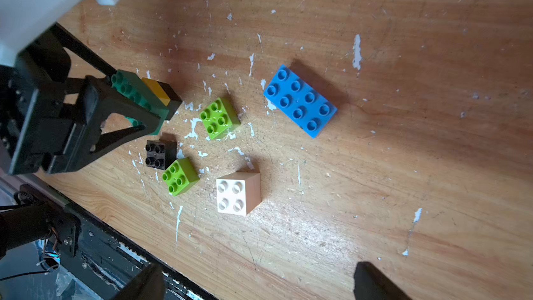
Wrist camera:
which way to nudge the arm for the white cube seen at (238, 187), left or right Hmm, left.
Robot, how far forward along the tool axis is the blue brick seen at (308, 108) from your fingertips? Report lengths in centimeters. 12.4 cm or so.
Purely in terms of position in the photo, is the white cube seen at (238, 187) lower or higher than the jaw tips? The white cube seen at (238, 187) is higher in the photo.
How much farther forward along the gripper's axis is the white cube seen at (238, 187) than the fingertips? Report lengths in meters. That'd be 0.103 m.
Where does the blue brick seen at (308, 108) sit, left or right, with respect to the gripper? That's right.
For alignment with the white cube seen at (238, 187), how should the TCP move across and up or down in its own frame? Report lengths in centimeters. You'd move 2.0 cm left and 2.8 cm down.
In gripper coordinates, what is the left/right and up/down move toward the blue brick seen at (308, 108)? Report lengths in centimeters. You'd move 4.3 cm right and 3.5 cm up.
